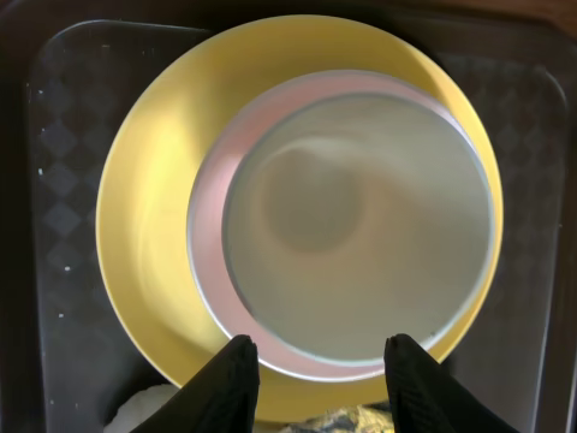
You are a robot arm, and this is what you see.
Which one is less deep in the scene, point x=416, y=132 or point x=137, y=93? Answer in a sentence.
Of point x=416, y=132 and point x=137, y=93, the camera is closer to point x=416, y=132.
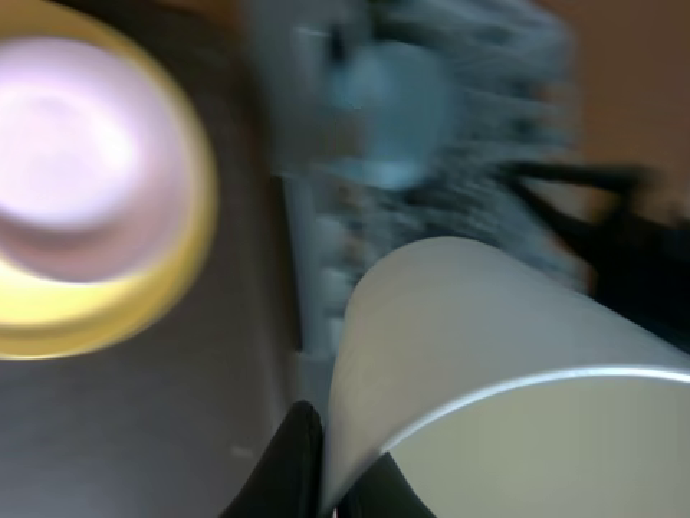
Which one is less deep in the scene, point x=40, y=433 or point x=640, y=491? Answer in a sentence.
Of point x=40, y=433 and point x=640, y=491, the camera is closer to point x=640, y=491.
